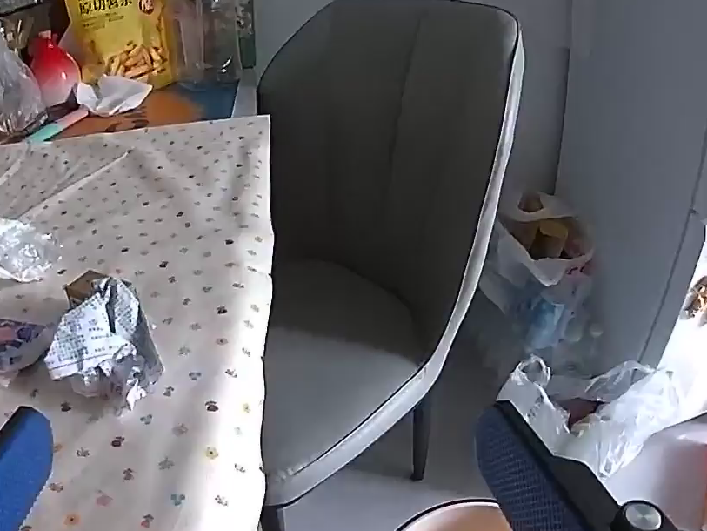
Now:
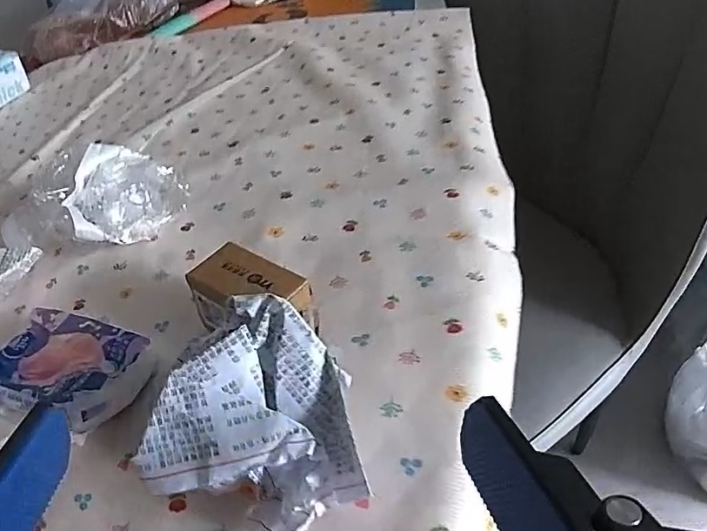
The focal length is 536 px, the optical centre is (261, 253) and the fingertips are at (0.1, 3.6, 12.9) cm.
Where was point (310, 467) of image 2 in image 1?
[134, 362]
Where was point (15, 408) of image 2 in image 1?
out of view
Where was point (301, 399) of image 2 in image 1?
[127, 329]
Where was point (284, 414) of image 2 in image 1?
[119, 335]
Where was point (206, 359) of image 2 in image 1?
[80, 308]
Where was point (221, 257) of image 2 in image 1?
[85, 277]
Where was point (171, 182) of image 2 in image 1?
[51, 243]
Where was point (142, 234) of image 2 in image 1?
[33, 276]
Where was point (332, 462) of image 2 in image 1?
[146, 362]
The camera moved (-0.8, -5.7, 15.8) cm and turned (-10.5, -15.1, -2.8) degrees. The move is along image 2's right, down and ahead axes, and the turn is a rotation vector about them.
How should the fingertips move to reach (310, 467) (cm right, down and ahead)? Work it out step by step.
Same point in image 1: (134, 362)
Lens distortion: small
With the camera's turn undone = (134, 362) rotated by (10.5, 15.1, 2.8) degrees = (276, 258)
Disparity in y = 258 − 467 = -209 px
Pixels from centre = 258 − 253 = 5 px
Depth = (focal length × move down − pixels from centre × move ahead) / disparity = (536 × (-5.7) − 5 × 15.8) / (-209) = (-3055.2 − 79) / (-209) = -3134.2 / (-209) = 15.0 cm
Right of the camera ≈ 1.5 cm
Down from the camera ≈ 6.3 cm
From the fingertips = (right, down, depth) − fingertips = (1.5, 6.3, 15.0) − (0.1, 3.6, 12.9) = (1.4, 2.7, 2.1) cm
Would the fingertips close on that exact spot? no
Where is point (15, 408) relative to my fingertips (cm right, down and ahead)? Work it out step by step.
Same point in image 1: out of view, so can't triangulate
Estimated depth ≈ 19.1 cm
Right of the camera ≈ -9.8 cm
Down from the camera ≈ 6.2 cm
From the fingertips = (right, down, depth) − fingertips = (-9.8, 6.2, 19.1) − (0.1, 3.6, 12.9) = (-9.9, 2.6, 6.2) cm
Would the fingertips close on that exact spot? no
